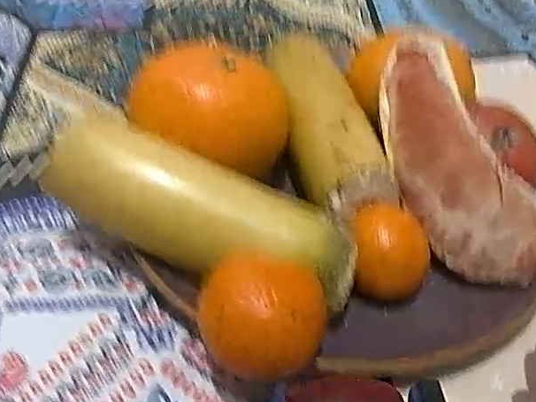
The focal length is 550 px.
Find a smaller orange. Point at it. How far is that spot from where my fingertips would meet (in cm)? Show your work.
Where the fingertips would meet: at (349, 401), depth ~ 13.1 cm
Smaller orange: at (394, 257), depth ~ 19.2 cm
Ahead = object depth - fingertip depth = 19.2 - 13.1 = 6.1 cm
Right of the fingertips ~ 1.6 cm
Down from the fingertips ~ -3.5 cm
Straight-line distance = sqrt(ahead**2 + right**2 + down**2) = sqrt(6.1**2 + 1.6**2 + (-3.5)**2) = 7.2 cm
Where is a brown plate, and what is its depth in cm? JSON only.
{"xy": [454, 320], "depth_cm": 19.5}
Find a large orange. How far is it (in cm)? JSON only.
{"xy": [213, 101], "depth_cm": 19.1}
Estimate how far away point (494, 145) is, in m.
0.214
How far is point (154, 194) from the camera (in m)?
0.166
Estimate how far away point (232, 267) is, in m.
0.151
